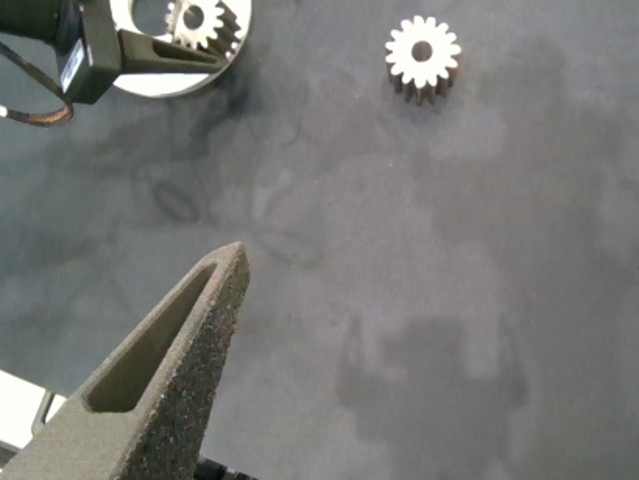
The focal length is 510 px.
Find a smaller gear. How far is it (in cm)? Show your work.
Location: (423, 49)
Opposite edges: (386, 43), (455, 73)
Apparent span = sqrt((455 - 386)^2 + (73 - 43)^2) = 75 px
Actual span ≈ 5.1 cm
Depth = focal length * actual span / apparent span = 510 * 5.1 / 75 = 34.7 cm
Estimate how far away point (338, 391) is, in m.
0.362
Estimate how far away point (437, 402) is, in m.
0.357
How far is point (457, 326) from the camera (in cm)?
35.9
